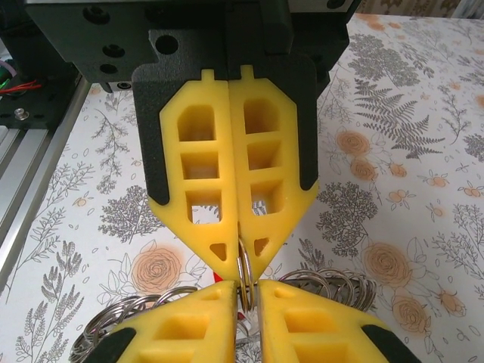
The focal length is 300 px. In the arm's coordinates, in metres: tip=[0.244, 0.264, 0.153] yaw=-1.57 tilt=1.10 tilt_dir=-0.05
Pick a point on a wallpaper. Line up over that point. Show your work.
Wallpaper: at (395, 217)
Where the gripper would land: (247, 293)
Offset right in the image ≈ 0.160 m
Offset up in the image ≈ 0.117 m
Image right, in the arm's axes = (cos(yaw), sin(yaw)) = (cos(-1.57), sin(-1.57)) = (0.001, -1.000)
Image up, in the arm's axes = (-sin(yaw), cos(yaw)) = (1.000, 0.001)
Move = offset right · image right + offset up · image up = 0.160 · (0.001, -1.000) + 0.117 · (1.000, 0.001) = (0.117, -0.160) m
Goal = tip + move = (0.244, 0.264) + (0.117, -0.160) = (0.361, 0.104) m
Length of the move = √(0.117² + (-0.160)²) = 0.198 m
Lined up before the move (within 0.02 m)? 0.198 ≥ 0.02, so no
